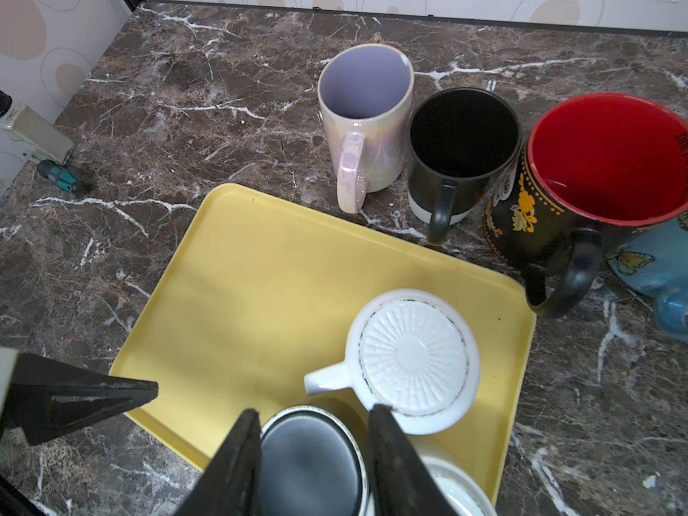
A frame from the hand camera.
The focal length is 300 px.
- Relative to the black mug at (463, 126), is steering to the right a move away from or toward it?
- toward
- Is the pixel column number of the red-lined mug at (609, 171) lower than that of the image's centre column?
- no
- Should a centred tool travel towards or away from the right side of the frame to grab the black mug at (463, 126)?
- towards
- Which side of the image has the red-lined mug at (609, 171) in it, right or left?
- right
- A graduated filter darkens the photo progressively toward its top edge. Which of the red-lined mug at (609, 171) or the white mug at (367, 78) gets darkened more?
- the white mug
